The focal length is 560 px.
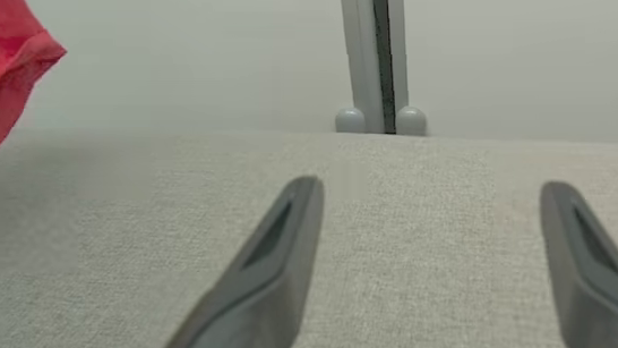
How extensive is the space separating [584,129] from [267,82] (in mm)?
402

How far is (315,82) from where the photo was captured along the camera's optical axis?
70.3 cm

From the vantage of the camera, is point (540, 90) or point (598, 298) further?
point (540, 90)

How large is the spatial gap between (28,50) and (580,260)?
32.0 centimetres

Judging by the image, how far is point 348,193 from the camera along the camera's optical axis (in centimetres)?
33.1

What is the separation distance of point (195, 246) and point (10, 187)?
0.530 feet

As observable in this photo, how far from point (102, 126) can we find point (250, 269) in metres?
0.801

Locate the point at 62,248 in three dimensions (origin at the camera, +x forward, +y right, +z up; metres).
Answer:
(0.324, -0.126, -0.039)

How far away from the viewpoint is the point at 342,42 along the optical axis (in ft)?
2.185

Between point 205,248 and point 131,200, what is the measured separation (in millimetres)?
80

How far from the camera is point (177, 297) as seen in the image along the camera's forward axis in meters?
0.273

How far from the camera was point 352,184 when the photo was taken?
34.1 centimetres

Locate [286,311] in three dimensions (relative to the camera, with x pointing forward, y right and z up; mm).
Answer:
(87, -3, -21)

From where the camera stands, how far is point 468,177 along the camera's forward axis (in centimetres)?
33.1

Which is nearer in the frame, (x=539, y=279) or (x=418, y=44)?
(x=539, y=279)

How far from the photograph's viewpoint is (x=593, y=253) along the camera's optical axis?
0.261 feet

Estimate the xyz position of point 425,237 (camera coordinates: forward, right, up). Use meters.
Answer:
(0.281, 0.059, -0.033)

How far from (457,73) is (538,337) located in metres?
0.479

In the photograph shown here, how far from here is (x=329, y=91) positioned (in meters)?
0.704

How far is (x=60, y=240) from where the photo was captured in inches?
13.00

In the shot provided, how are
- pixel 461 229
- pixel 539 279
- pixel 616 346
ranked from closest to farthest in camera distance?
pixel 616 346 → pixel 539 279 → pixel 461 229

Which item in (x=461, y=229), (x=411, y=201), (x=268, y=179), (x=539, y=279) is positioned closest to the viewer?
(x=539, y=279)

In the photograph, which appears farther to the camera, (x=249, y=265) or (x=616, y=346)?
(x=249, y=265)
